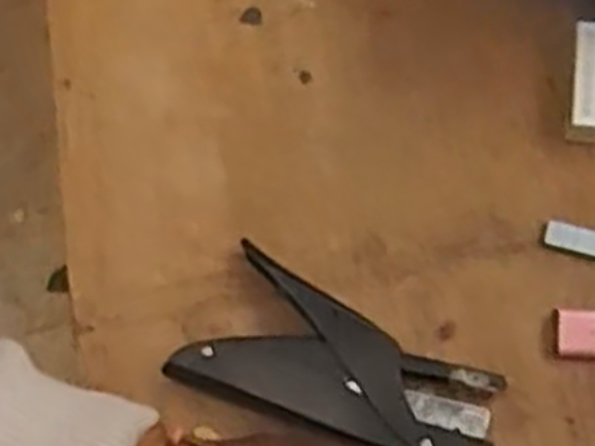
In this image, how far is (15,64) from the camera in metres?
1.50

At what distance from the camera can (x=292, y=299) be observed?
49.6 centimetres

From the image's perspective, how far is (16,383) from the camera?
0.37 meters

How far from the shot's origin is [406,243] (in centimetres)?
52.0

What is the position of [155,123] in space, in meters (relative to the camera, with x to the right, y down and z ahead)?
(-0.072, -0.051, 0.543)

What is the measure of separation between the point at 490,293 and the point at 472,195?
5.0 cm

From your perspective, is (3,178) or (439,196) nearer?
(439,196)

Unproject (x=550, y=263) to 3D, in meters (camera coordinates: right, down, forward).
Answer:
(0.124, 0.020, 0.513)

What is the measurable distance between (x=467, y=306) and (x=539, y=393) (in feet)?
0.18

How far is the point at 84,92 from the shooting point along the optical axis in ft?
1.82

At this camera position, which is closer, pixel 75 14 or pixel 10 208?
pixel 75 14

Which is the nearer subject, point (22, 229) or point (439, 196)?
point (439, 196)

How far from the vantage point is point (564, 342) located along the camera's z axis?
1.619 feet

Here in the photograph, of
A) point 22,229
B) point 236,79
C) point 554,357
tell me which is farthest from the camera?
point 22,229

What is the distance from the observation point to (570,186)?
52.3 centimetres

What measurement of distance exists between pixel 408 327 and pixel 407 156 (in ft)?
0.29

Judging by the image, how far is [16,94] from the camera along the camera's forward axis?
1.48 meters

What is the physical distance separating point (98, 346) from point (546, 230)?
227 mm

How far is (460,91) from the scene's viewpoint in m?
0.54

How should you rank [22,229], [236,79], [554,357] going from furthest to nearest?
[22,229], [236,79], [554,357]

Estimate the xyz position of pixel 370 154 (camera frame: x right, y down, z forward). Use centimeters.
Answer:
(3.7, -3.5, 53.3)

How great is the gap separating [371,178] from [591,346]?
13.5 cm

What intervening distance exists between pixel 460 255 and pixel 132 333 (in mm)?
165
